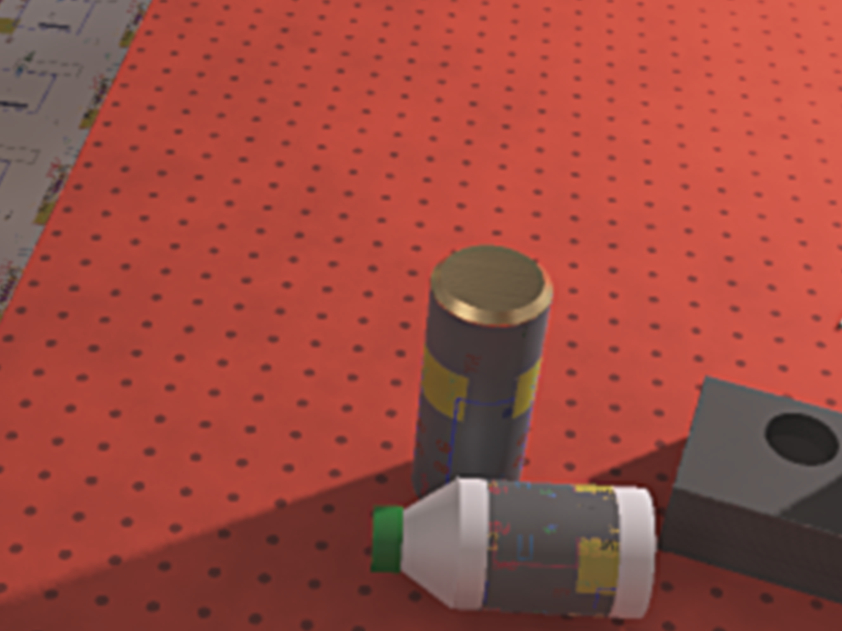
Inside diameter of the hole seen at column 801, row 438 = 35 mm
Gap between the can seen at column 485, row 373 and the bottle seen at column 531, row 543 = 5 mm
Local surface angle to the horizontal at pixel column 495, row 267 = 0°
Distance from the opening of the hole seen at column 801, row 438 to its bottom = 16 mm
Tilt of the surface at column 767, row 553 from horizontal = 90°
